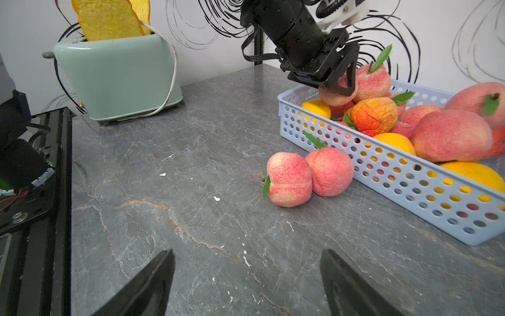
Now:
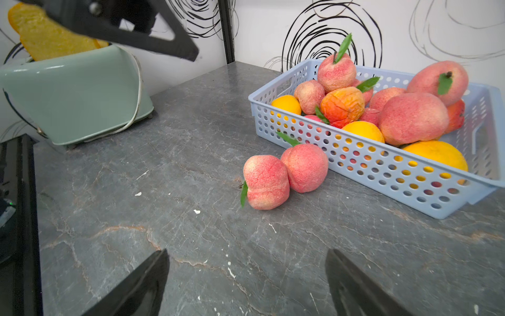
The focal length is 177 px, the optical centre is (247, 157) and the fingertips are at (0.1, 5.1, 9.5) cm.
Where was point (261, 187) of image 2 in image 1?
[285, 183]
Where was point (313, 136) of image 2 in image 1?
[341, 141]
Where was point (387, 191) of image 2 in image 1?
[414, 208]
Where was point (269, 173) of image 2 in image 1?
[294, 170]
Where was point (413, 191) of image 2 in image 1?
[444, 211]
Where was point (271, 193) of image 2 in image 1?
[294, 190]
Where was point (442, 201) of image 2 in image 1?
[477, 226]
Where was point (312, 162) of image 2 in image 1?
[339, 166]
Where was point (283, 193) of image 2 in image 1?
[305, 192]
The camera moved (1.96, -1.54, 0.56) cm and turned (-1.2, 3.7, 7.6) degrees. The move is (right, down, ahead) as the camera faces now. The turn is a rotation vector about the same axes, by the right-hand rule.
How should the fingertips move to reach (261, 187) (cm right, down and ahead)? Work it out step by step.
Match in image 1: (285, 183)
Lens distortion: small
Corrected for the turn = (285, 183) rotated by (1.2, -3.7, -7.6) degrees = (276, 175)
Shift in x = 276 - 261 = 15 px
Pixels from centre = 276 - 247 = 29 px
Depth = (focal length · move right - pixels from centre · move ahead) / shift = (177 · 1.96 - 29 · 0.56) / 15 = (346.92 - 16.24) / 15 = 330.68 / 15 = 22.0 cm
Right of the camera ≈ 1.8 cm
Down from the camera ≈ 3.6 cm
Offset = (right, down, depth) - fingertips = (1.8, 3.6, 22.0) - (0.1, 5.1, 9.5) = (1.7, -1.5, 12.5) cm
Is that point where the fingertips would close? no
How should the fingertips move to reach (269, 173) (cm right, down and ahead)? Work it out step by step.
Match in image 1: (294, 170)
Lens distortion: small
Corrected for the turn = (294, 170) rotated by (1.2, -3.7, -7.6) degrees = (283, 161)
Shift in x = 283 - 269 = 14 px
Pixels from centre = 283 - 247 = 36 px
Depth = (focal length · move right - pixels from centre · move ahead) / shift = (177 · 1.96 - 36 · 0.56) / 14 = (346.92 - 20.16) / 14 = 326.76 / 14 = 23.3 cm
Right of the camera = (x - centre x) · depth / focal length = (269 - 247) · 23.3 / 177 = 2.9 cm
Down from the camera = (y - centre y) · depth / focal length = (173 - 157) · 23.3 / 177 = 2.1 cm
Offset = (right, down, depth) - fingertips = (2.9, 2.1, 23.3) - (0.1, 5.1, 9.5) = (2.8, -3.0, 13.8) cm
Is that point where the fingertips would close? no
